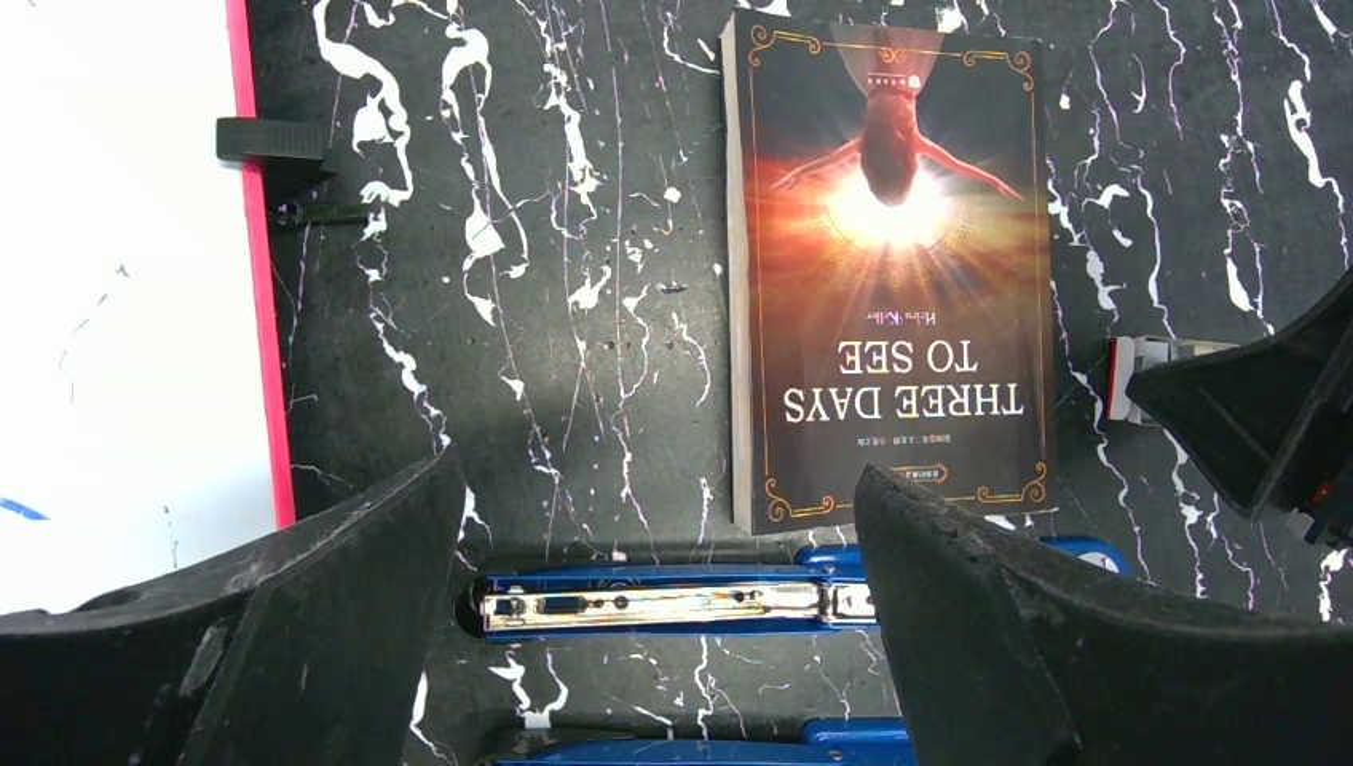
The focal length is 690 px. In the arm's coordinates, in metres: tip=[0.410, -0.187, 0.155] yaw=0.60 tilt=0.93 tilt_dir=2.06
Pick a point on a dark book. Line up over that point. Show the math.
Dark book: at (889, 296)
Going straight down, the gripper lands at: (611, 446)
Gap right in the picture ≈ 0.116 m
Gap up in the picture ≈ 0.063 m
Picture right, in the arm's axes = (cos(yaw), sin(yaw)) = (cos(0.60), sin(0.60)) = (0.825, 0.565)
Picture up, in the arm's axes = (-sin(yaw), cos(yaw)) = (-0.565, 0.825)
Move = gap right * picture right + gap up * picture up = 0.116 * (0.825, 0.565) + 0.063 * (-0.565, 0.825) = (0.060, 0.118) m
Target = tip + move = (0.410, -0.187) + (0.060, 0.118) = (0.470, -0.069) m
Distance to move = sqrt(0.060^2 + 0.118^2) = 0.132 m
Lined up already (within 0.02 m)? 0.132 >= 0.02, so no
